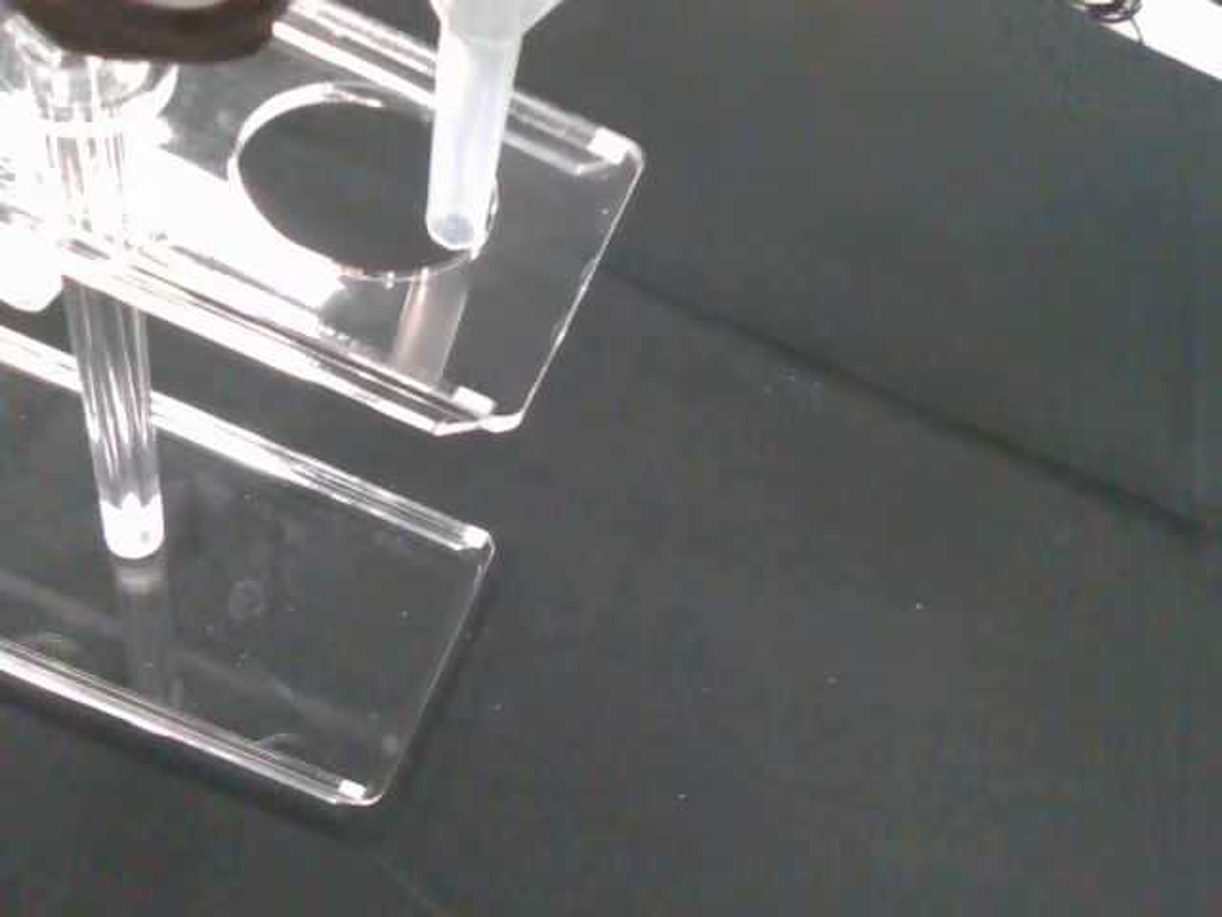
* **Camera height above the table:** 34 centimeters
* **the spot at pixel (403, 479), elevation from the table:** 0 centimeters
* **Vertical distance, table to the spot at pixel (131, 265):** 18 centimeters
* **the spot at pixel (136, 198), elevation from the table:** 18 centimeters
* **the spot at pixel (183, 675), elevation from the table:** 0 centimeters
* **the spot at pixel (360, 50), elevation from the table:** 19 centimeters
